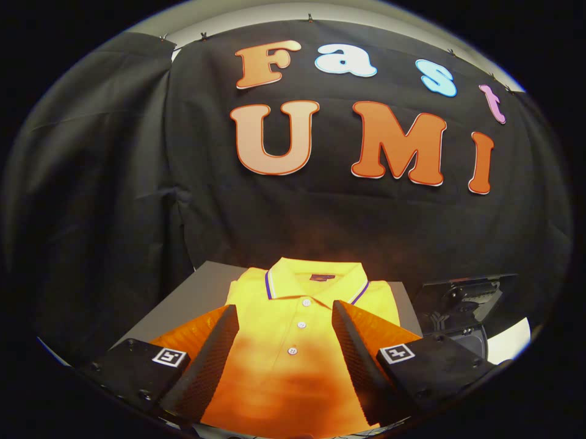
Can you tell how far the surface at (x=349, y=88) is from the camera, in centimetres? Roughly 52.5 cm.
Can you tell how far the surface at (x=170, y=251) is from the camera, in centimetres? Roughly 66.2 cm.
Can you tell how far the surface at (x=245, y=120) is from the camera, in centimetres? Roughly 61.2 cm.
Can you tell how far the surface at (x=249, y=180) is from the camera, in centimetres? Roughly 70.5 cm.
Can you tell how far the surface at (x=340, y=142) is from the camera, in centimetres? Roughly 60.8 cm.
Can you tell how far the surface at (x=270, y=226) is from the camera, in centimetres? Roughly 76.4 cm.
